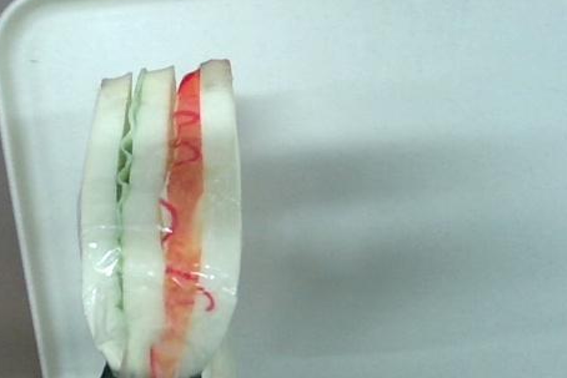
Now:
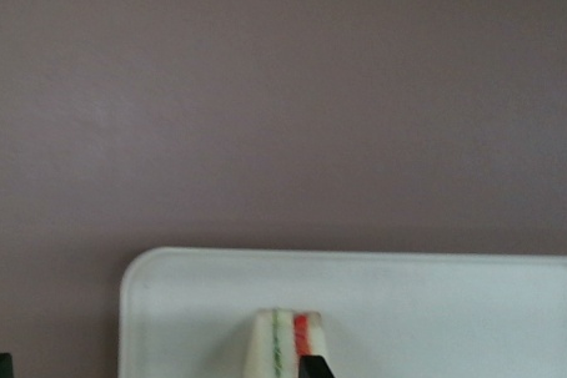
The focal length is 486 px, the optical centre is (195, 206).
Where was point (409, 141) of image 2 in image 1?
out of view
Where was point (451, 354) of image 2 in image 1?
[515, 130]
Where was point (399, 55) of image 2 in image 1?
out of view
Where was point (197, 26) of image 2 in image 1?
out of view
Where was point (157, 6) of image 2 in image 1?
out of view
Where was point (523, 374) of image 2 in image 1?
out of view
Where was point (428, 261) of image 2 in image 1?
out of view
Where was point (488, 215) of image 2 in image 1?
out of view
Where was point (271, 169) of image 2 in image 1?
out of view
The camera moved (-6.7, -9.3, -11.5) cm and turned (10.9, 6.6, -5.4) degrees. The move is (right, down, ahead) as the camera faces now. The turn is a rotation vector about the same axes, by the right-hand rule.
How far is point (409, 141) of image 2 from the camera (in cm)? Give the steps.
In image 1: out of view, so can't triangulate
Estimated depth ≈ 37.0 cm
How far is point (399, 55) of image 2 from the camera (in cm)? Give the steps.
In image 1: out of view, so can't triangulate
Estimated depth ≈ 36.6 cm
